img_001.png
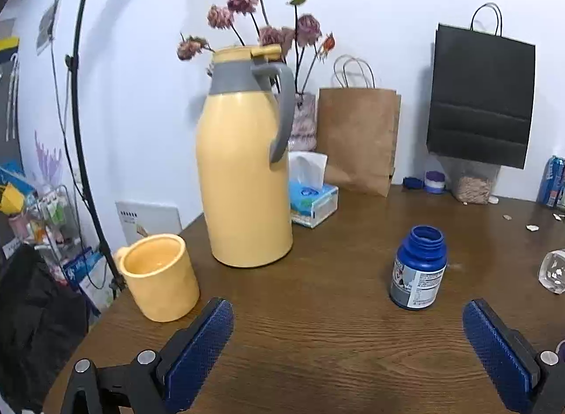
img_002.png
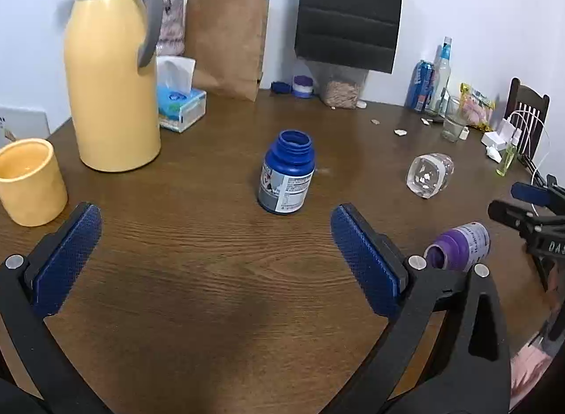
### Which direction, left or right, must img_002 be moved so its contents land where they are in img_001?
Right.

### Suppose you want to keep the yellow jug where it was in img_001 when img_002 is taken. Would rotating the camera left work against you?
No.

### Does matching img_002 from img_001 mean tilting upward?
No.

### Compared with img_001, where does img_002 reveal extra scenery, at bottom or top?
Bottom.

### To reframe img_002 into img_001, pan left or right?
Left.

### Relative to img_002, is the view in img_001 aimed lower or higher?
Higher.

